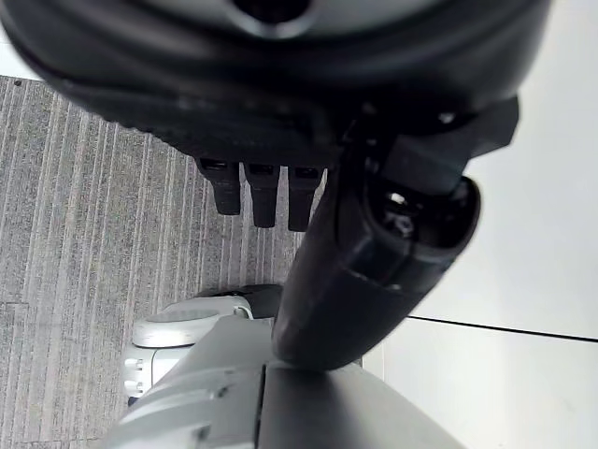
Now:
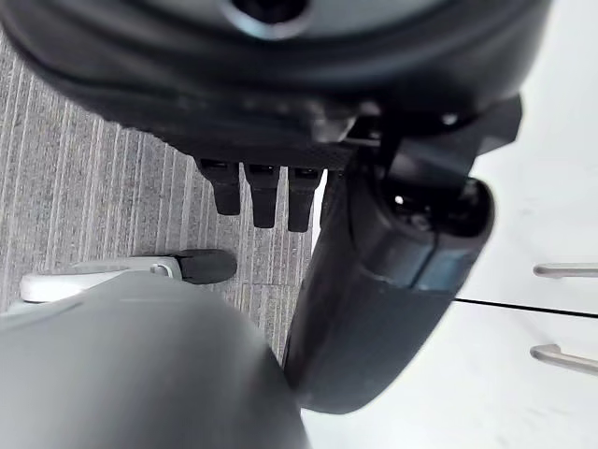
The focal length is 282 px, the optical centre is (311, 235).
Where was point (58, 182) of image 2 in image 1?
[137, 230]
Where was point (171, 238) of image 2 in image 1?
[232, 274]
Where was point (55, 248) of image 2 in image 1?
[134, 289]
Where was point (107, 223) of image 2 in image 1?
[178, 263]
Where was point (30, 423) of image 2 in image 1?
out of view
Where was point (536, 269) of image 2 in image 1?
out of view
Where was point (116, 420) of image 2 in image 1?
out of view
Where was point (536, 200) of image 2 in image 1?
out of view
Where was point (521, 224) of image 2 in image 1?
out of view
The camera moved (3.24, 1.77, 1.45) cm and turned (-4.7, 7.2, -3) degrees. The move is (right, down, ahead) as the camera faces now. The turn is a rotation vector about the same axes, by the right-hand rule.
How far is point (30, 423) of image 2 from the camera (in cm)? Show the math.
In image 1: out of view, so can't triangulate
Depth ~ 5.7 cm
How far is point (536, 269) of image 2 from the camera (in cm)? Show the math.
In image 1: out of view, so can't triangulate
Depth ~ 23.0 cm
